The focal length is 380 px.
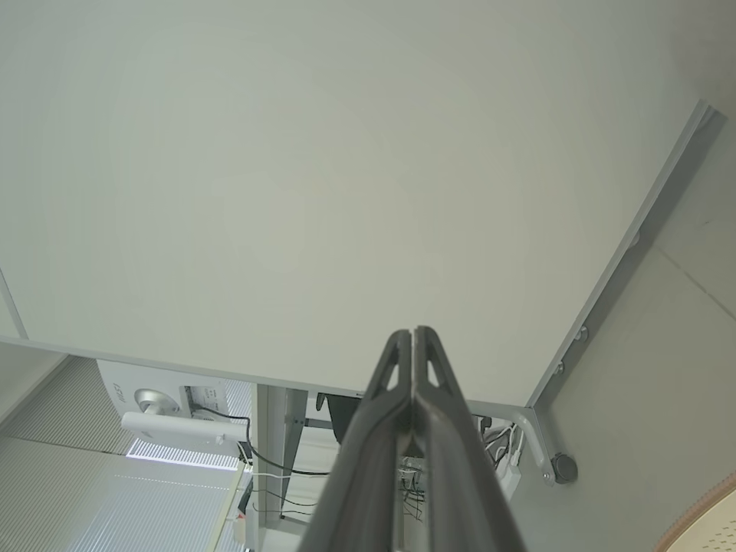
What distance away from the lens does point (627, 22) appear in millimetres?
524

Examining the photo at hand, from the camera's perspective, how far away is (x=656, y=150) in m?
0.600

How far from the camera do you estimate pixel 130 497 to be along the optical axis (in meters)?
2.613

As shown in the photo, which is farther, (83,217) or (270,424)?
(270,424)

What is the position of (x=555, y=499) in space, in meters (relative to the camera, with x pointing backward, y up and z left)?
(-0.832, -0.549, -0.458)

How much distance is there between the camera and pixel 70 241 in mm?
761

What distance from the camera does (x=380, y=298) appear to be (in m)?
0.780

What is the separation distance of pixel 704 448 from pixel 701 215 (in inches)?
15.36

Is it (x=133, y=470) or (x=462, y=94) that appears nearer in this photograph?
(x=462, y=94)

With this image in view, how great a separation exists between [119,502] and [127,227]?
275.9 cm

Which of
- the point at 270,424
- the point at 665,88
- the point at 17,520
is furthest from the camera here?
the point at 17,520

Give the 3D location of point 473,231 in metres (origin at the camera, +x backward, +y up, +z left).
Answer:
(-0.695, 0.084, -0.197)

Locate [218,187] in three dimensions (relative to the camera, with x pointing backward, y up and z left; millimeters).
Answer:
(-691, 151, 254)

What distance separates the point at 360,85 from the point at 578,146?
0.368 m

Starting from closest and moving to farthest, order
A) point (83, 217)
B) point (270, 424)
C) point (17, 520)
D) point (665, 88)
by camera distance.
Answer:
point (665, 88), point (83, 217), point (270, 424), point (17, 520)

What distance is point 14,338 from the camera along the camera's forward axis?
34.88 inches

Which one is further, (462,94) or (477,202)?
(477,202)

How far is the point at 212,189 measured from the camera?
69.4 centimetres

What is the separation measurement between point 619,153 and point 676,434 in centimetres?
48.4

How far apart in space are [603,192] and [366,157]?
424mm

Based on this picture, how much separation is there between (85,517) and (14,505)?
45.5 centimetres

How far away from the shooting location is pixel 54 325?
87.2cm

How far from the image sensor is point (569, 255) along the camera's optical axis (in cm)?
70.3
